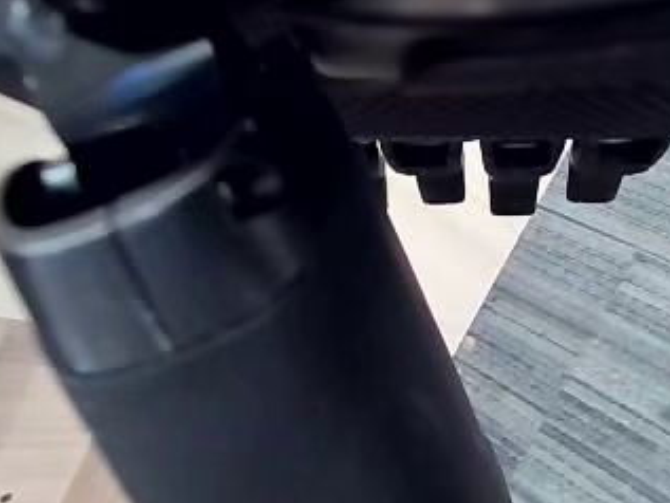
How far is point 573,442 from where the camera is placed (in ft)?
1.867

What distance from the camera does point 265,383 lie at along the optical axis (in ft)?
0.175

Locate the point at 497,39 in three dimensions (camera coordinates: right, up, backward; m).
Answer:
(0.013, 0.018, -0.053)

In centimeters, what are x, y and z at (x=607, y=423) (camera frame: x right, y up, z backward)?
(25.4, -16.0, -55.5)

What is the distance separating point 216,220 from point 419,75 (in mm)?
23

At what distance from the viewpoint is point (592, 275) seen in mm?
596

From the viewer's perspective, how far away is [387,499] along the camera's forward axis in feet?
0.190

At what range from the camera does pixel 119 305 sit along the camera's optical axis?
52 millimetres

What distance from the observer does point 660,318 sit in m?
0.549

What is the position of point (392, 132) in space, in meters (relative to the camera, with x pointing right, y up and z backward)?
(0.007, 0.014, -0.075)

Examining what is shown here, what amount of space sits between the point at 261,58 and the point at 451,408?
0.123 ft

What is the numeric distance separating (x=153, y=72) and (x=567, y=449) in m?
0.604

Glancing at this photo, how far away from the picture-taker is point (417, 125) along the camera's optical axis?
2.83 inches

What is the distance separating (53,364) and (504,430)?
24.16 inches

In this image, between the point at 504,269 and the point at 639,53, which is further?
the point at 504,269

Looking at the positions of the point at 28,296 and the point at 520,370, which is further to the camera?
the point at 520,370

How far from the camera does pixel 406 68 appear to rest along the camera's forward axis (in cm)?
5.8

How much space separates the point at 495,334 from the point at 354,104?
0.608m

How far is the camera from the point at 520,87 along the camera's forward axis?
0.062 meters
